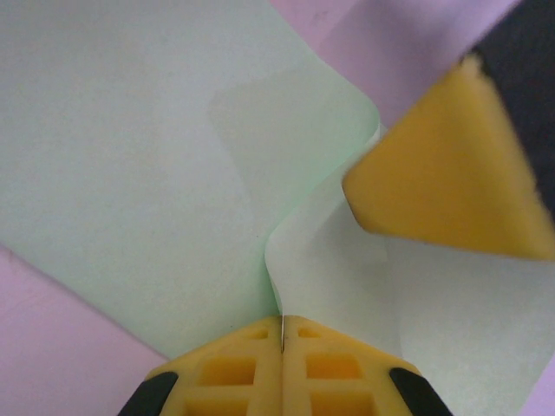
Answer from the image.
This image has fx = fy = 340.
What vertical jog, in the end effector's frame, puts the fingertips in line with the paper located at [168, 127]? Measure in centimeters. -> Go 5.2 centimeters up.
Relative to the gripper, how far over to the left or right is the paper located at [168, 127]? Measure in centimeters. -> Something like 3.1 centimeters left.
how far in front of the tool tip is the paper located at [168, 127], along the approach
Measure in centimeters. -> 2.1 centimeters ahead.
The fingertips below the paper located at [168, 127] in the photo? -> Yes.
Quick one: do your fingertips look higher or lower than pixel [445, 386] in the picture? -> In the picture, the fingertips appear higher than pixel [445, 386].
